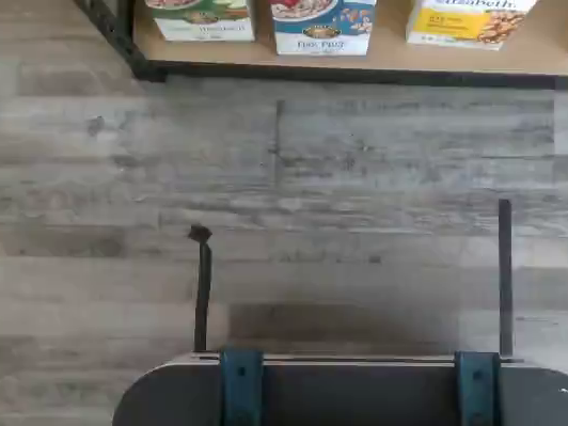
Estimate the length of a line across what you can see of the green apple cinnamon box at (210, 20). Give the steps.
Actual size ≈ 12.7 cm
Opposite edges: (155, 20), (253, 20)
Apparent size = 253 - 155 = 98 px
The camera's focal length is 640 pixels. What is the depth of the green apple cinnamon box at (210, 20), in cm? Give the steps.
Distance = focal length * actual size / apparent size = 640 * 12.7 / 98 = 82.9 cm
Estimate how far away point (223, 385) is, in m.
0.638
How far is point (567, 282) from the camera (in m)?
0.979
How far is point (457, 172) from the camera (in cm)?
98.2
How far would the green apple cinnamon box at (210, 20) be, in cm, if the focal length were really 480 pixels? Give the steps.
Distance = focal length * actual size / apparent size = 480 * 12.7 / 98 = 62.2 cm
